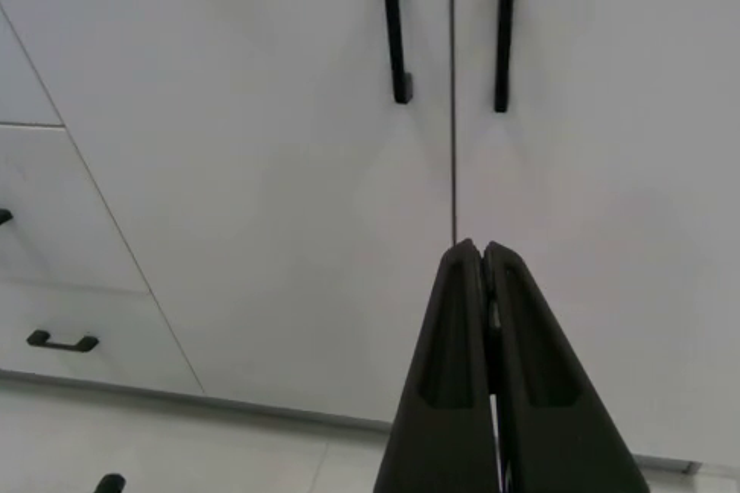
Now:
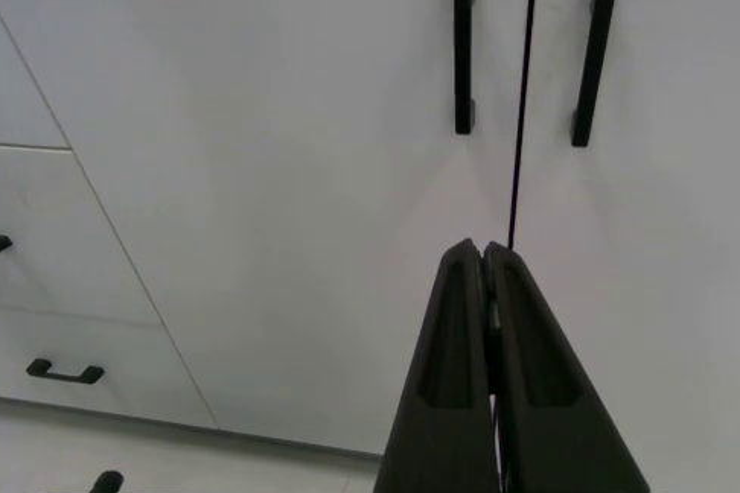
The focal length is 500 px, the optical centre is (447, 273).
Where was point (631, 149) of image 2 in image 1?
[549, 116]
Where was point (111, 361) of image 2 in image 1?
[105, 330]
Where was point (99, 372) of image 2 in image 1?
[94, 341]
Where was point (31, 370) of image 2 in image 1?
[30, 340]
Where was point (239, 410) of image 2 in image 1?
[223, 376]
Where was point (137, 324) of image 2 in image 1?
[127, 293]
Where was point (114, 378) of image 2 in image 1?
[108, 346]
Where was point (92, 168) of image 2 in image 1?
[82, 143]
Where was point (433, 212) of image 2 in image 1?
[383, 178]
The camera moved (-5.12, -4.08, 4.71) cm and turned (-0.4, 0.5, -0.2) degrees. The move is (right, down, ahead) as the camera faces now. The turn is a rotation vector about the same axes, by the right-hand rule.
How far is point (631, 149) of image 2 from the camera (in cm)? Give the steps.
In image 1: (549, 116)
Lens distortion: small
Corrected for the turn = (549, 116) rotated by (0.4, -0.5, 0.2) degrees = (545, 113)
Shift in x = 545 - 631 = -86 px
Pixels from centre = 545 - 447 = 98 px
Depth = (focal length · move right - pixels from centre · move ahead) / shift = (500 · (-5.12) - 98 · 4.71) / (-86) = (-2560 - 461.58) / (-86) = -3021.58 / (-86) = 35.1 cm
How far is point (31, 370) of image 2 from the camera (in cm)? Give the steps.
In image 1: (30, 340)
Lens distortion: small
Corrected for the turn = (30, 340) rotated by (0.4, -0.5, 0.2) degrees = (23, 335)
Shift in y = 335 - 370 = -35 px
Pixels from centre = 335 - 273 = 62 px
Depth = (focal length · move down - pixels from centre · move ahead) / shift = (500 · (-4.08) - 62 · 4.71) / (-35) = (-2040 - 292.02) / (-35) = -2332.02 / (-35) = 66.6 cm
